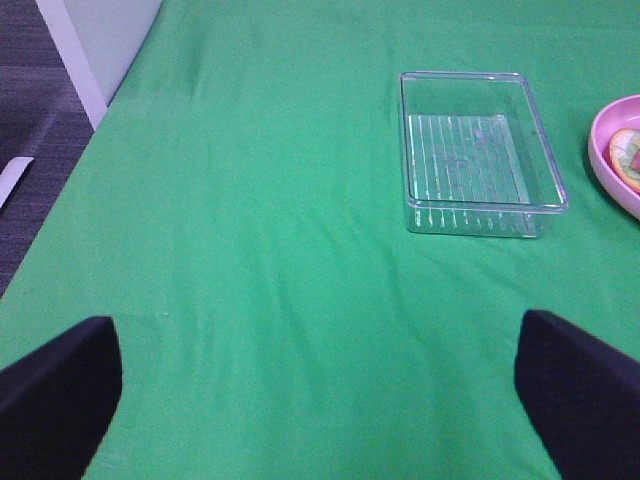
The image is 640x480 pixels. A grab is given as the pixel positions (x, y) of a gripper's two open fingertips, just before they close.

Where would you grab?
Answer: [[498, 142], [553, 140]]

